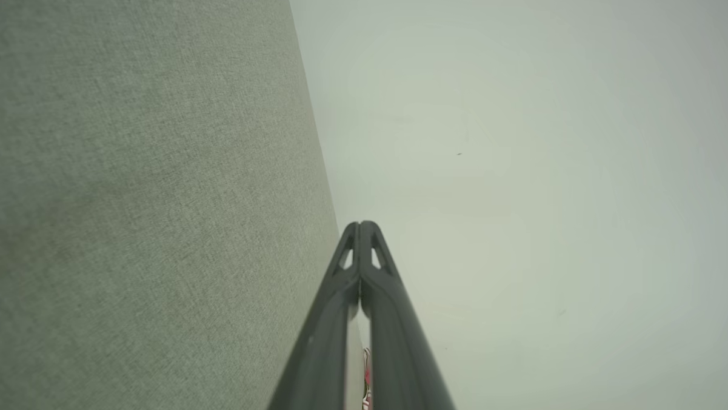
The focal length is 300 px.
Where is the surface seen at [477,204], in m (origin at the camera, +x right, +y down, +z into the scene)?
(0.266, -0.002, 0.696)

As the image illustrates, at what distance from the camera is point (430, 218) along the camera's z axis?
71.2cm

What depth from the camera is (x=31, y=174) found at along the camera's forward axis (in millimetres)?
113

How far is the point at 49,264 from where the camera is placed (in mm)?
113

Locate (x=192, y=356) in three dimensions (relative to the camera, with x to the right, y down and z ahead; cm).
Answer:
(-11.1, 9.8, 17.9)

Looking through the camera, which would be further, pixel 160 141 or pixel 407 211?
pixel 407 211

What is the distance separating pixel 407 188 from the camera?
687 mm

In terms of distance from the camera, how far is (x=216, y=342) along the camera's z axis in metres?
0.198

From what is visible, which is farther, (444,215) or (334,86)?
(444,215)

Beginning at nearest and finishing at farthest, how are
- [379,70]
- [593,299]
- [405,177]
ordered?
[379,70] < [405,177] < [593,299]

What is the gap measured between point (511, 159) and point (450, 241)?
0.765 feet

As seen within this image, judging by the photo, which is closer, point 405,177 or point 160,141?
point 160,141

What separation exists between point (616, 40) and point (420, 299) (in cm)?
69.4

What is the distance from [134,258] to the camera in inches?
6.07

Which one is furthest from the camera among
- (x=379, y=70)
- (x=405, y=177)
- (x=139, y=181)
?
(x=405, y=177)

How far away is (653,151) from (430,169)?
475 mm

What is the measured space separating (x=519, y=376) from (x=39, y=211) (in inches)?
45.05

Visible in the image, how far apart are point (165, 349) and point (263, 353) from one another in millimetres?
98

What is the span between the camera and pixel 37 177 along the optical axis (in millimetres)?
115

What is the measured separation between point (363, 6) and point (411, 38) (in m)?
0.105

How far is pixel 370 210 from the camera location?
707 mm

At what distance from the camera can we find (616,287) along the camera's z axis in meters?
0.773

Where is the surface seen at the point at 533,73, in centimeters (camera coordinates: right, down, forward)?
(33.3, -25.9, 59.1)
